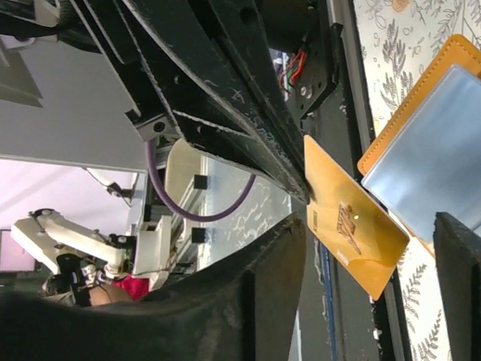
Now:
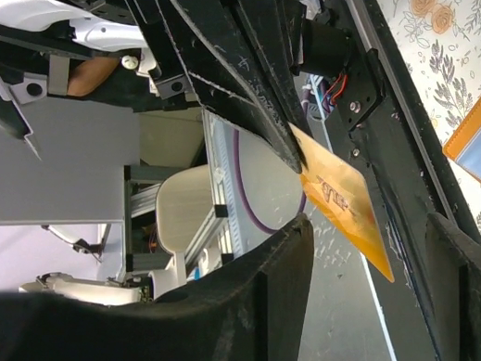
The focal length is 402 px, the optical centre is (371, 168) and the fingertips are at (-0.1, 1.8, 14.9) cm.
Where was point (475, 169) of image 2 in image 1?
[386, 198]
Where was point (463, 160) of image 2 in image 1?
[372, 182]
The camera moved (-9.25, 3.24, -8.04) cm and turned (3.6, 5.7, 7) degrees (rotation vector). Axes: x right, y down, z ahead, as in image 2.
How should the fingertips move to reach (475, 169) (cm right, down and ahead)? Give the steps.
Match in image 1: (386, 198)
Lens distortion: small
Corrected for the turn = (386, 198) rotated by (-3.6, -5.7, -7) degrees = (351, 224)
Disparity in x = 351 - 475 = -124 px
Pixels from centre = 351 - 371 = -20 px
Depth = (focal length * move right - pixels from centre * move ahead) / disparity = (402 * (-9.25) - (-20) * (-8.04)) / (-124) = (-3718.5 - 160.8) / (-124) = -3879.3 / (-124) = 31.3 cm
Right of the camera = (x - centre x) * depth / focal length = (475 - 371) * 31.3 / 402 = 8.1 cm
Down from the camera = (y - centre y) * depth / focal length = (169 - 168) * 31.3 / 402 = 0.1 cm
Offset = (right, down, depth) - fingertips = (8.1, 0.1, 31.3) - (-0.1, 1.8, 14.9) = (8.2, -1.7, 16.4) cm
Would the fingertips close on that exact spot? no
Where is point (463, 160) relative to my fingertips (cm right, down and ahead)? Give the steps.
Match in image 1: (372, 182)
Lens distortion: small
Corrected for the turn = (372, 182) rotated by (-3.6, -5.7, -7) degrees = (335, 210)
Disparity in x = 335 - 463 = -128 px
Pixels from centre = 335 - 371 = -36 px
Depth = (focal length * move right - pixels from centre * move ahead) / disparity = (402 * (-9.25) - (-36) * (-8.04)) / (-128) = (-3718.5 - 289.44) / (-128) = -4007.94 / (-128) = 31.3 cm
Right of the camera = (x - centre x) * depth / focal length = (463 - 371) * 31.3 / 402 = 7.2 cm
Down from the camera = (y - centre y) * depth / focal length = (160 - 168) * 31.3 / 402 = -0.6 cm
Offset = (right, down, depth) - fingertips = (7.2, -0.6, 31.3) - (-0.1, 1.8, 14.9) = (7.3, -2.4, 16.4) cm
Would the fingertips close on that exact spot? no
